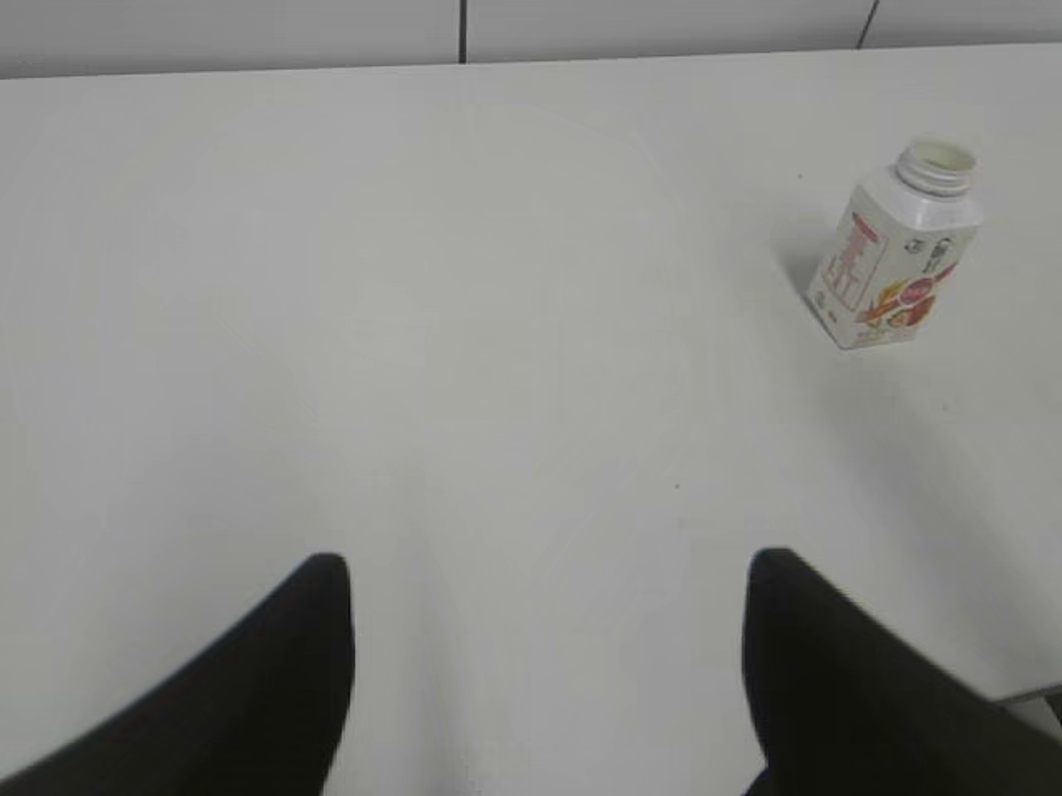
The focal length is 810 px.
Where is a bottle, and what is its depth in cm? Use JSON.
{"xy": [896, 249], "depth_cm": 41.4}
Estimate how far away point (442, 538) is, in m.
0.377
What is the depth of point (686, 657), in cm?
34.3
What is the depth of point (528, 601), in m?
0.358
